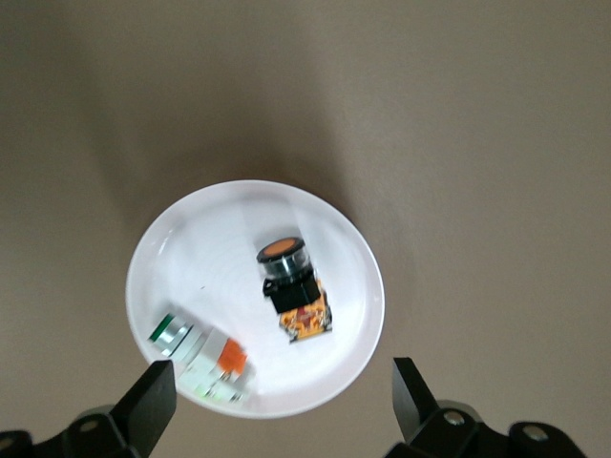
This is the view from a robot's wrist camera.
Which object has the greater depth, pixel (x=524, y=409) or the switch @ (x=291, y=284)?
pixel (x=524, y=409)
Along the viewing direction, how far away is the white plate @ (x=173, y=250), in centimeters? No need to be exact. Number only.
26
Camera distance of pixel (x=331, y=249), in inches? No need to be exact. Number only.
10
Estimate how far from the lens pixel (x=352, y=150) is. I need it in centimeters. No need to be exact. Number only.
25
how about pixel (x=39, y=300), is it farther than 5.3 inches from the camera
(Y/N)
Y
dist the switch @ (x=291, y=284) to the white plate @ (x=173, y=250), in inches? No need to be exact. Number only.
4
